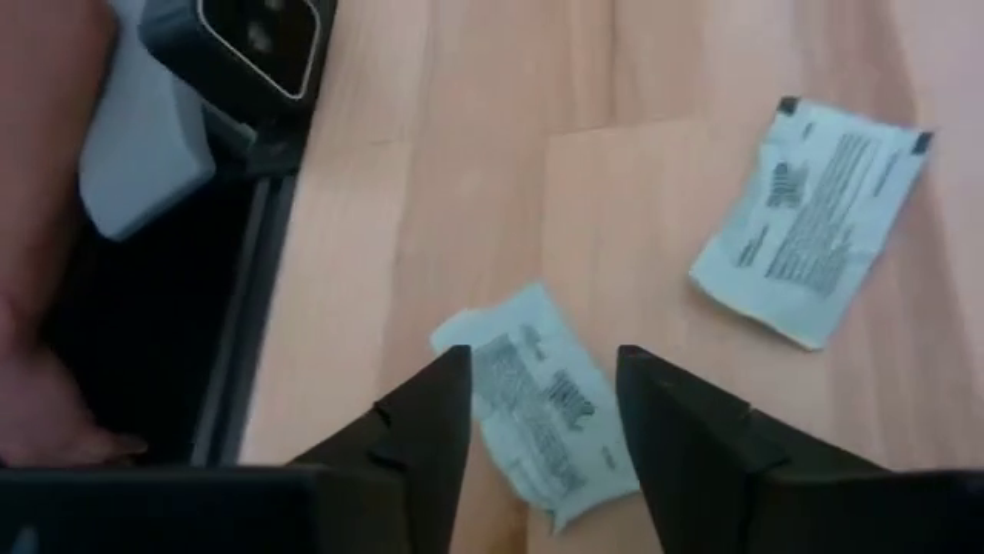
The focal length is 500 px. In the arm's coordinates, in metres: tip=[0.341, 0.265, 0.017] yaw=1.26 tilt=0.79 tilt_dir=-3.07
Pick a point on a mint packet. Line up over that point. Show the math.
Mint packet: pixel (541, 391)
Spot straight below the gripper: (563, 378)
Offset right in the picture ≈ -0.005 m
Offset up in the picture ≈ -0.003 m
Picture right, in the arm's axes = (cos(yaw), sin(yaw)) = (cos(1.26), sin(1.26)) = (0.306, 0.952)
Picture up, in the arm's axes = (-sin(yaw), cos(yaw)) = (-0.952, 0.306)
Move = offset right * picture right + offset up * picture up = -0.005 * (0.306, 0.952) + (-0.003) * (-0.952, 0.306) = (0.001, -0.006) m
Target = tip + move = (0.341, 0.265) + (0.001, -0.006) = (0.342, 0.259) m
Length of the move = sqrt(0.001^2 + (-0.006)^2) = 0.006 m
Lined up before the move (within 0.02 m)? 0.006 < 0.02, so yes
